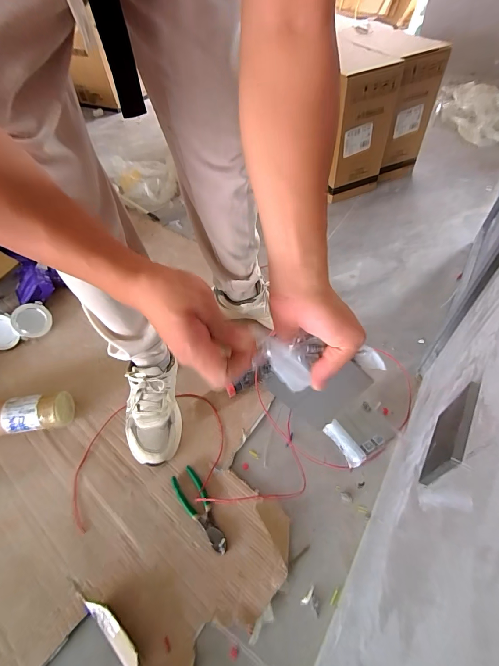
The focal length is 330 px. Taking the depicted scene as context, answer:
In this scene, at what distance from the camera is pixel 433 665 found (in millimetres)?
176

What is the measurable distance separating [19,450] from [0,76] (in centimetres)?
67.4

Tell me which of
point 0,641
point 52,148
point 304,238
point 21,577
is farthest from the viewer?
point 21,577

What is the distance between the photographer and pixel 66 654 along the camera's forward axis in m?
0.48

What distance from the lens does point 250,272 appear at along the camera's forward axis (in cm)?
74.5

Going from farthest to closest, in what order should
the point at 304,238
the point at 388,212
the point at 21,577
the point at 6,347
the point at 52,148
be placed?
1. the point at 388,212
2. the point at 6,347
3. the point at 21,577
4. the point at 52,148
5. the point at 304,238

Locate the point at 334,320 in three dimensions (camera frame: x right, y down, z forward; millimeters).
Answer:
(81, -11, 309)

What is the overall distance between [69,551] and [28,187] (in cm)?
59.9

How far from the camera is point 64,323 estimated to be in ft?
2.96

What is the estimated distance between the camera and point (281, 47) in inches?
10.70

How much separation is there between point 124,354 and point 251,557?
0.42 m

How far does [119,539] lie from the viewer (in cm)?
57.6

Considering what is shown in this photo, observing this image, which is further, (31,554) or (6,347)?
(6,347)

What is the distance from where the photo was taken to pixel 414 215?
1140 millimetres

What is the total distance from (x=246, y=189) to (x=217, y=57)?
193 mm

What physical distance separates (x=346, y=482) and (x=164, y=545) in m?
0.34

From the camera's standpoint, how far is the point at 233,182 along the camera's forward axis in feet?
1.79

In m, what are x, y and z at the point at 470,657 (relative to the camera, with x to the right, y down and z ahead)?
(0.102, 0.149, 0.150)

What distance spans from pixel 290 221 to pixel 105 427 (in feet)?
2.02

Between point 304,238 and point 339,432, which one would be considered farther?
point 339,432

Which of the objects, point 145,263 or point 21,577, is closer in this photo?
point 145,263

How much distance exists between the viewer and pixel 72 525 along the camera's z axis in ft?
1.95

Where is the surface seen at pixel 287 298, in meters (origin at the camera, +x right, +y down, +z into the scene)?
(0.038, -0.033, 0.321)
